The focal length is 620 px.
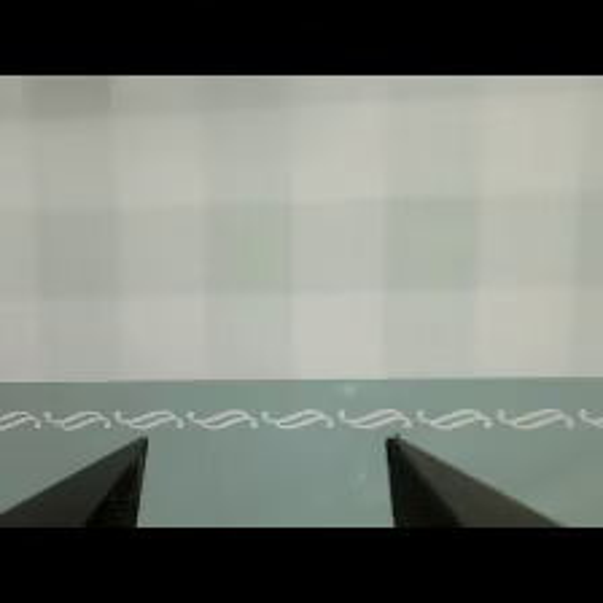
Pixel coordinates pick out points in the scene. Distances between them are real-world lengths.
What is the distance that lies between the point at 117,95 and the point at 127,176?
36 millimetres

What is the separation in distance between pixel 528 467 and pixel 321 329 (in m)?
0.120

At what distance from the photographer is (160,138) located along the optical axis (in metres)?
0.285

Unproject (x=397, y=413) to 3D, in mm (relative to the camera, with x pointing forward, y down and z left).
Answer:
(300, 38, -66)

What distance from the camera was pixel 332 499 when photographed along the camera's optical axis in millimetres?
309

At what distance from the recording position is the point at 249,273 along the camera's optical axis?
0.963 ft

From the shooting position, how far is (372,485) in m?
0.306

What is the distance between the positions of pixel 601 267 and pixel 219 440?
0.642 ft

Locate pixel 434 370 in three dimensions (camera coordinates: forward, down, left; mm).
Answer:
(294, 17, -83)

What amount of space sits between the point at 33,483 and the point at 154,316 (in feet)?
0.369

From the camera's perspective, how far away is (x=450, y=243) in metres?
0.282

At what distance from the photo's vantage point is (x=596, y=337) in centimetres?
28.4

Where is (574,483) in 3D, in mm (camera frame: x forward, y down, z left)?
(297, 71, -150)

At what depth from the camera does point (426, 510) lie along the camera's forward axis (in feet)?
0.535

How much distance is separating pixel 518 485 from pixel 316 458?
0.321 ft

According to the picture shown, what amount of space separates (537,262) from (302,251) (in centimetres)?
10.6

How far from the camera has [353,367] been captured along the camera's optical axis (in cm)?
29.8

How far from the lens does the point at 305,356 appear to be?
11.77 inches
